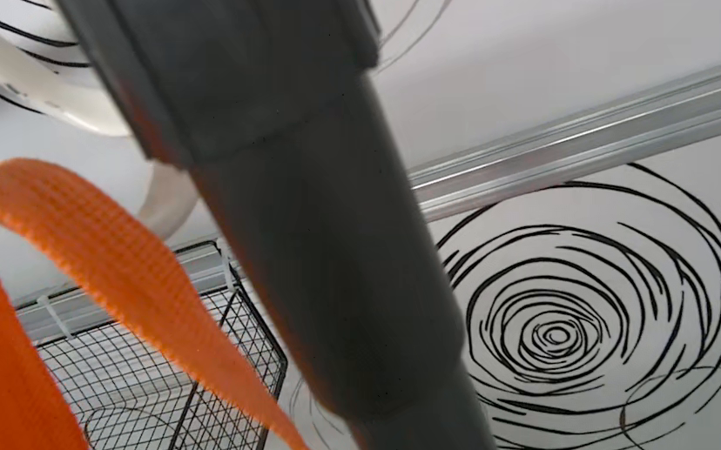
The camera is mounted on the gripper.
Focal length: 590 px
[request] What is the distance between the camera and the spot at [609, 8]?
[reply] 0.357 m.
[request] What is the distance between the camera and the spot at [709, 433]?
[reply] 0.531 m.
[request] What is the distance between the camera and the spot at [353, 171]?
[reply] 0.068 m.
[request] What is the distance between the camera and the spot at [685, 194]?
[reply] 0.418 m.
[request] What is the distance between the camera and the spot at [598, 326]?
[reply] 0.493 m.
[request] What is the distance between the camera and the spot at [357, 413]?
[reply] 0.085 m.
